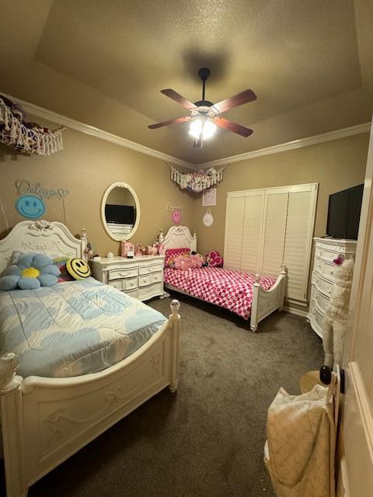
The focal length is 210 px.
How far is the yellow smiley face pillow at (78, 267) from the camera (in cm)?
256.2
